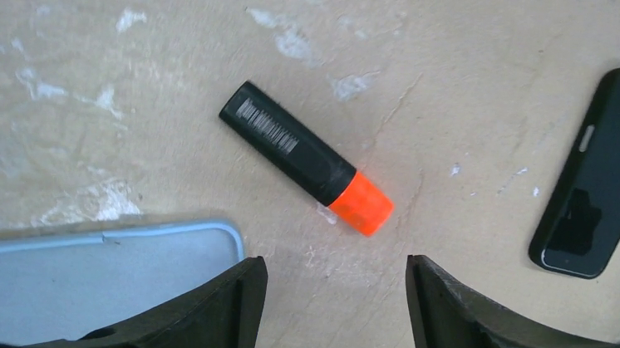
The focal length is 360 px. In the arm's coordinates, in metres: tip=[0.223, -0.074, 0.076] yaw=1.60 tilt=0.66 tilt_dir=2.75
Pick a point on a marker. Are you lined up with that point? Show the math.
Marker: pixel (305, 158)
Where the gripper would land if lowered vertically: (308, 219)
Gap right in the picture ≈ -0.003 m
Gap up in the picture ≈ 0.038 m
Picture right, in the arm's axes = (cos(yaw), sin(yaw)) = (cos(1.60), sin(1.60)) = (-0.029, 1.000)
Picture up, in the arm's axes = (-sin(yaw), cos(yaw)) = (-1.000, -0.029)
Move = gap right × picture right + gap up × picture up = -0.003 × (-0.029, 1.000) + 0.038 × (-1.000, -0.029) = (-0.038, -0.004) m
Goal = tip + move = (0.223, -0.074) + (-0.038, -0.004) = (0.185, -0.078) m
Length of the move = √((-0.038)² + (-0.004)²) = 0.038 m
Lined up (within 0.02 m)? 0.038 ≥ 0.02, so no
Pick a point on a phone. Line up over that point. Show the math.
Phone: pixel (605, 169)
Where the gripper would land if lowered vertically: (308, 219)
Gap right in the picture ≈ 0.215 m
Gap up in the picture ≈ 0.024 m
Picture right, in the arm's axes = (cos(yaw), sin(yaw)) = (cos(1.60), sin(1.60)) = (-0.029, 1.000)
Picture up, in the arm's axes = (-sin(yaw), cos(yaw)) = (-1.000, -0.029)
Move = gap right × picture right + gap up × picture up = 0.215 × (-0.029, 1.000) + 0.024 × (-1.000, -0.029) = (-0.030, 0.214) m
Goal = tip + move = (0.223, -0.074) + (-0.030, 0.214) = (0.193, 0.140) m
Length of the move = √((-0.030)² + 0.214²) = 0.216 m
Lined up before moving (within 0.02 m)? 0.216 ≥ 0.02, so no
